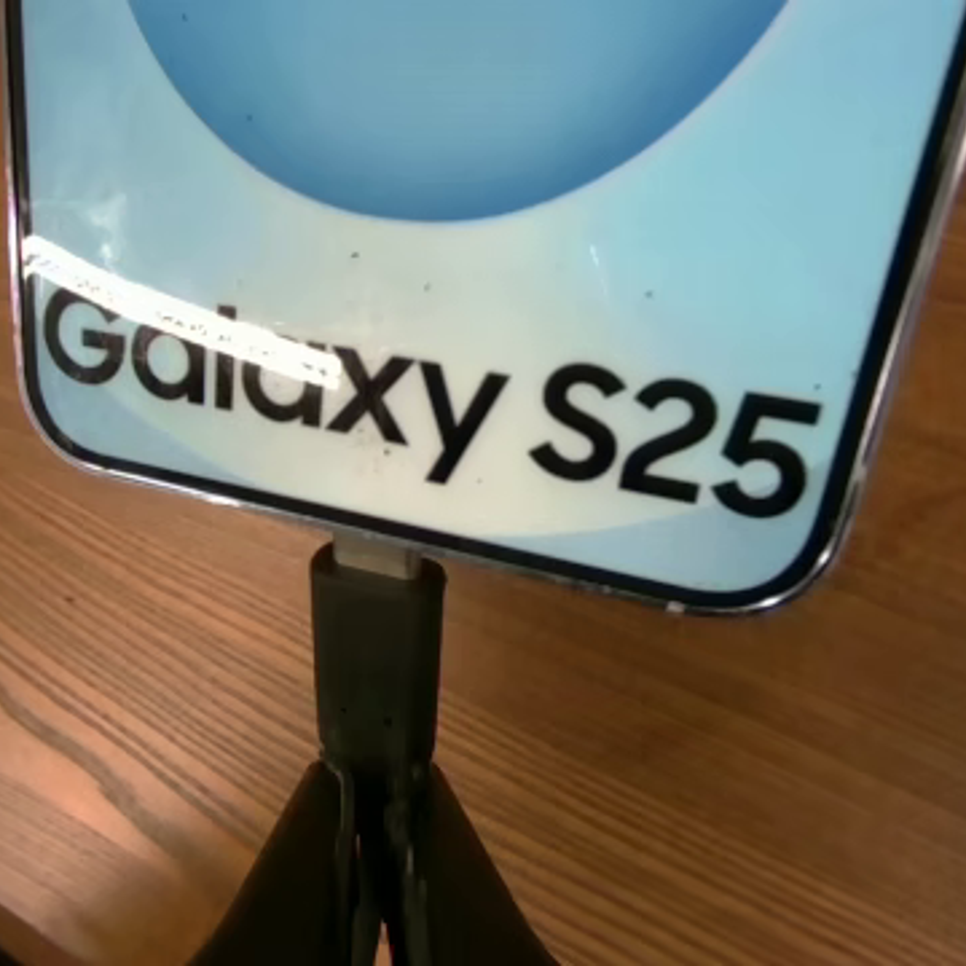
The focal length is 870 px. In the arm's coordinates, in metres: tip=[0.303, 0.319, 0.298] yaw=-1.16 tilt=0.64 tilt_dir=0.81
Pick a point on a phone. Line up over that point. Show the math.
Phone: at (476, 256)
Where the gripper would land: (573, 659)
Error right in the picture ≈ 0.019 m (measured in the arm's xy plane; from this camera angle, the point appears left of the landing spot)
Error up in the picture ≈ 0.045 m
Picture right, in the arm's axes = (cos(yaw), sin(yaw)) = (cos(-1.16), sin(-1.16)) = (0.399, -0.917)
Picture up, in the arm's axes = (-sin(yaw), cos(yaw)) = (0.917, 0.399)
Move = error right · picture right + error up · picture up = 0.019 · (0.399, -0.917) + 0.045 · (0.917, 0.399) = (0.049, 0.001) m
Goal = tip + move = (0.303, 0.319) + (0.049, 0.001) = (0.352, 0.320) m
Length of the move = √(0.049² + 0.001²) = 0.049 m
Lined up already (within 0.02 m)? 0.049 ≥ 0.02, so no
